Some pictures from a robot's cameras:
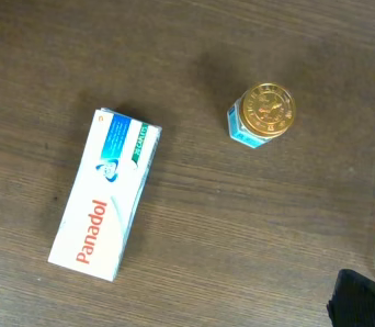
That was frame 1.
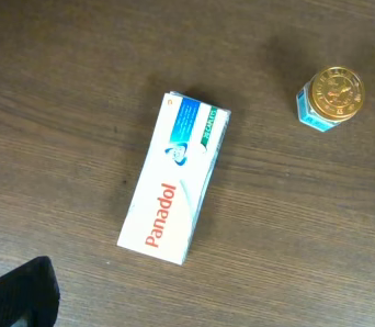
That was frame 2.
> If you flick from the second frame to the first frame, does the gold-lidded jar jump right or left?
left
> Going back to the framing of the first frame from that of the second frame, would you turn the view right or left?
right
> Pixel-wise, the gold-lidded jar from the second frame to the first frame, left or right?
left
